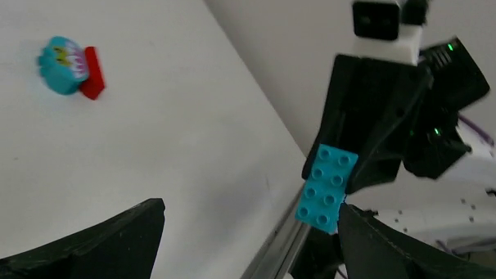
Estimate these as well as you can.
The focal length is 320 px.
Prompt: If the camera were pointing due north, would the red lego at (93, 86) be east or west of the teal lego at (322, 196)?
A. east
B. west
Response: B

Prompt: In a horizontally mirrored copy of this shot, the red lego at (93, 86) sits on which side of the teal lego at (322, 196), right or left?
A. left
B. right
Response: B

